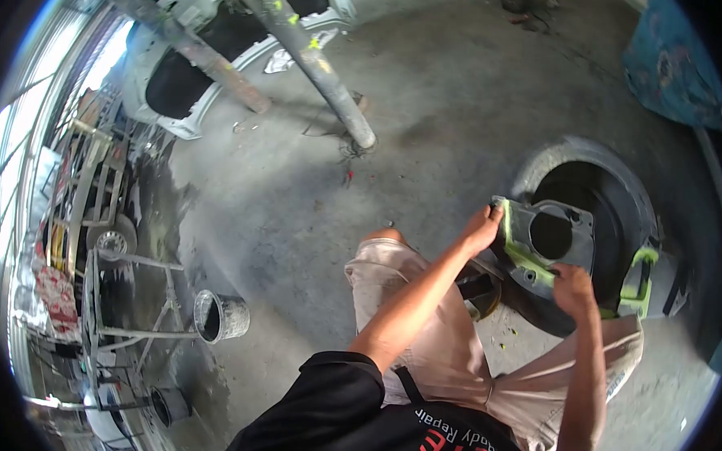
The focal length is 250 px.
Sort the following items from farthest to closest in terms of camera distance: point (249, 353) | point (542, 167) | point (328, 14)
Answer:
1. point (328, 14)
2. point (249, 353)
3. point (542, 167)

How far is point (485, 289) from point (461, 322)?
0.111m

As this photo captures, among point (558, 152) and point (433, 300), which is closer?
point (433, 300)

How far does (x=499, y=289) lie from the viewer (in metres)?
0.515

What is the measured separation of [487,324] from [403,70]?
44.34 inches

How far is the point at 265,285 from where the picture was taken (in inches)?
38.52

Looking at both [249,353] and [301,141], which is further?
[301,141]

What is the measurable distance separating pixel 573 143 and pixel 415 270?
1.860 feet

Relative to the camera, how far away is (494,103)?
804 mm

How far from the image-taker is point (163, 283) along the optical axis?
137.0 centimetres

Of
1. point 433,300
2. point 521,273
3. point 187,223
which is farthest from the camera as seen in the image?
point 187,223

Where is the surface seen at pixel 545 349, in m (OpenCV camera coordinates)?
(0.572, 0.385, 0.548)

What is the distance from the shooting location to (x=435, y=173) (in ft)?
2.721

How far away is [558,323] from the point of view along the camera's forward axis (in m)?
0.412

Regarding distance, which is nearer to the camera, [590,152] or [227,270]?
[590,152]

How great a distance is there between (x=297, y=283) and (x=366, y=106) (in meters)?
0.811

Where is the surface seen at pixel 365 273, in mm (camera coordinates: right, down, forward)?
(8, 93, 482)

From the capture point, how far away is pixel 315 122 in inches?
44.23

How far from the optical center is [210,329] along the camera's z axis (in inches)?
33.56

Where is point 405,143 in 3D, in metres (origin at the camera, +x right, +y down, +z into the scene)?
(0.170, -0.313, 0.903)

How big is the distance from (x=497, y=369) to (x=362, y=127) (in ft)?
2.986

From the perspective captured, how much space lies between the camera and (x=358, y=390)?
255 millimetres

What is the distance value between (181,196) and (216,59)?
108.5 cm
